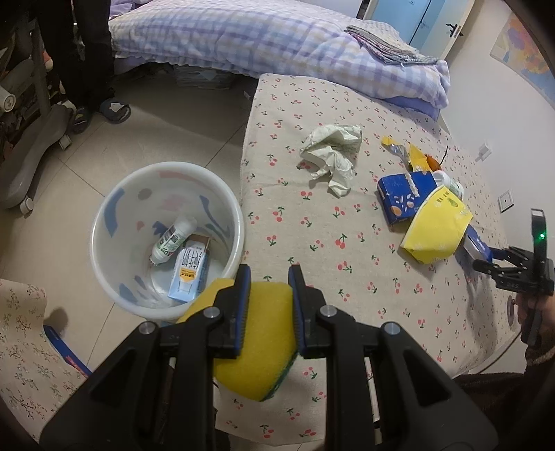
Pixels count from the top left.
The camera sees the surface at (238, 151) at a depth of 0.68 m.
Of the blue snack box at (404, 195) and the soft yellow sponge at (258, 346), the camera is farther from the blue snack box.
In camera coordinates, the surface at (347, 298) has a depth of 0.19 m.
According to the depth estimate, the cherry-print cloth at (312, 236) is 0.22 m from the camera.
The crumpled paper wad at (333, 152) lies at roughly 0.24 m from the camera.
